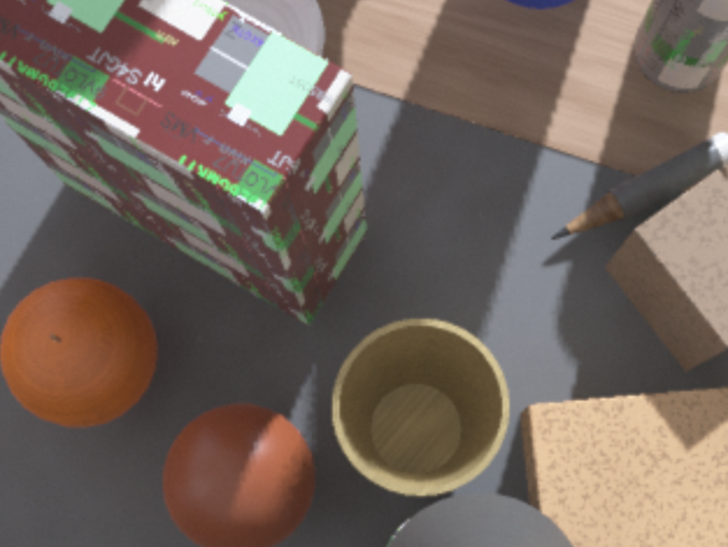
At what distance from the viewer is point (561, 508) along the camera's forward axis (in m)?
0.512

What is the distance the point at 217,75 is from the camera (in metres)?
0.388

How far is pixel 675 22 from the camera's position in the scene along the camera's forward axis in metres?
0.536

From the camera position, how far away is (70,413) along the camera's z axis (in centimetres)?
51.7

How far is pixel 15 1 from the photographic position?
0.396 m

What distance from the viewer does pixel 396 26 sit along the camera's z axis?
2.015 feet

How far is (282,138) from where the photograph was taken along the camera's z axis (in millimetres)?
382

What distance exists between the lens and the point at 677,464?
1.691ft

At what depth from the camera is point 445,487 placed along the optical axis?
1.470 ft
